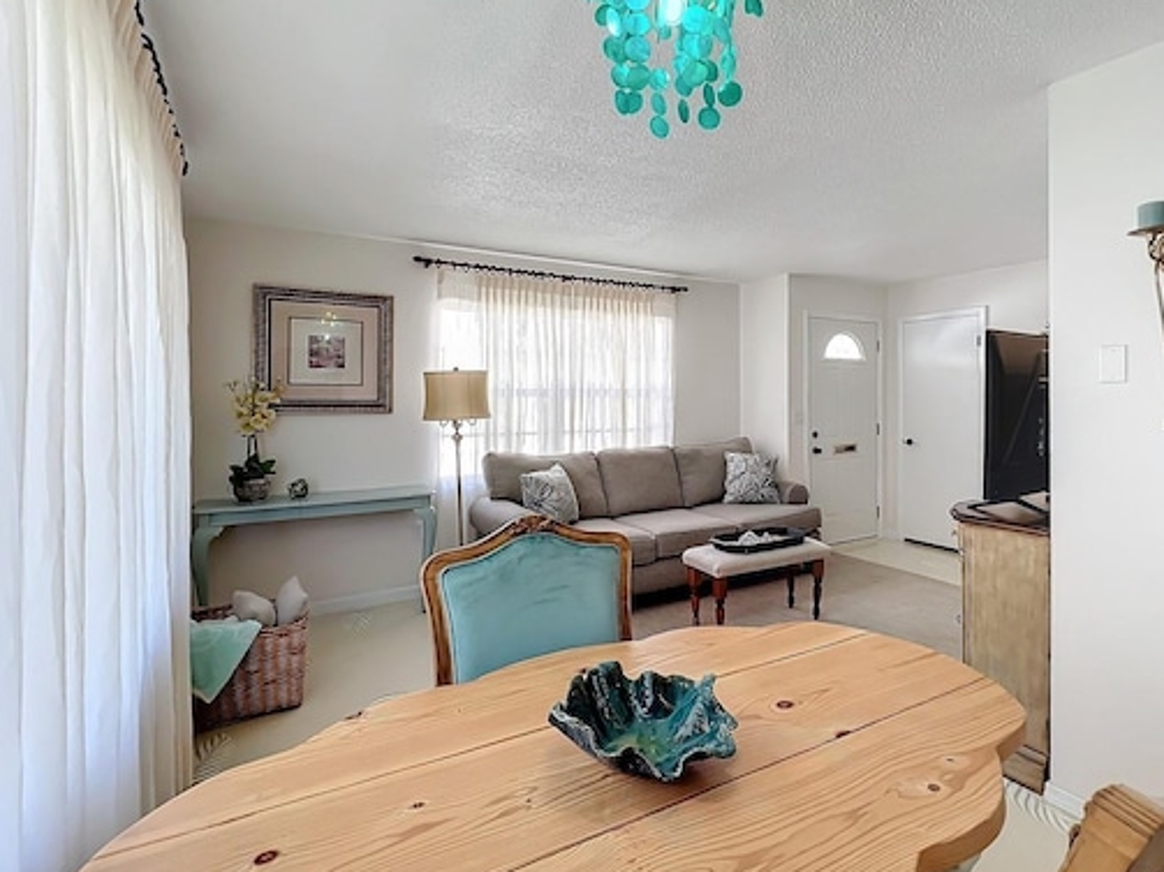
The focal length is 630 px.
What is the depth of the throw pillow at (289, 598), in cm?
287.5
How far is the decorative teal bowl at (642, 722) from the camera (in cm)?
106.8
